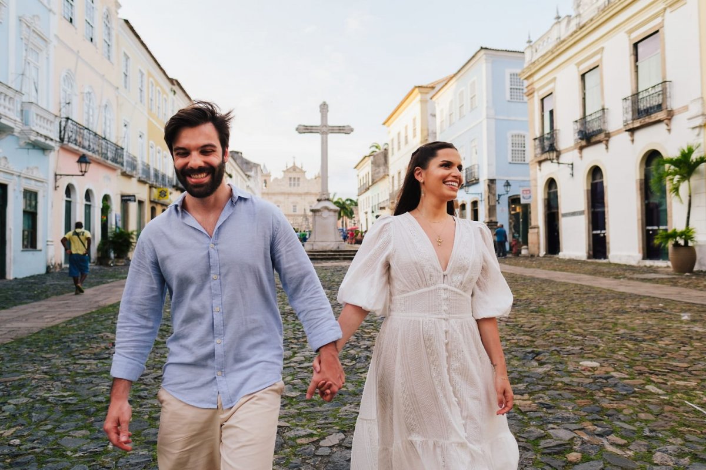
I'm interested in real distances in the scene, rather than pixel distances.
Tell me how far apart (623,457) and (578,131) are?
19.3m

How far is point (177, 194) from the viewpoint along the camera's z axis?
35781 mm

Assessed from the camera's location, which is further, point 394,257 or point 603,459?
point 603,459

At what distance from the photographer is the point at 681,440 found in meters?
3.18

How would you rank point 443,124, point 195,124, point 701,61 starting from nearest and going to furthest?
point 195,124, point 701,61, point 443,124

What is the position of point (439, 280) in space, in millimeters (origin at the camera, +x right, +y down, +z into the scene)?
(360, 190, 2305)

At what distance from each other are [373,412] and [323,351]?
0.46 m

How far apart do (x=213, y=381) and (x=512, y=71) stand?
3087 centimetres

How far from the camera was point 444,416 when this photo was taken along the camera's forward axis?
86.0 inches

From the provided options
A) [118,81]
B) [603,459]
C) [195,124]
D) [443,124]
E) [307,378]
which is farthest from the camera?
[443,124]

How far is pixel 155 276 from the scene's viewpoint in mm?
2016

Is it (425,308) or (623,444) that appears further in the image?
(623,444)

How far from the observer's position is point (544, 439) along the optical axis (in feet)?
10.7

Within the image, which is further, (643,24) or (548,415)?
(643,24)

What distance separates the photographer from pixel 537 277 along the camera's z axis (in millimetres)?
14039

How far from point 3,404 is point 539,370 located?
4258mm

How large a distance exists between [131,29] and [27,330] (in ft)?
69.6

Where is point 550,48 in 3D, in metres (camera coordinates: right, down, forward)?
(8.04, -7.61, 22.48)

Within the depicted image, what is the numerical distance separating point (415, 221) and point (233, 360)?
3.32 ft

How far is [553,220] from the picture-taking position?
23.4 m

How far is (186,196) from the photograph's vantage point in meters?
2.08

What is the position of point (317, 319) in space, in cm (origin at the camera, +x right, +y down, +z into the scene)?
(-13, 31, 201)

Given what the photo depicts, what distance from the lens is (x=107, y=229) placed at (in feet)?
75.5
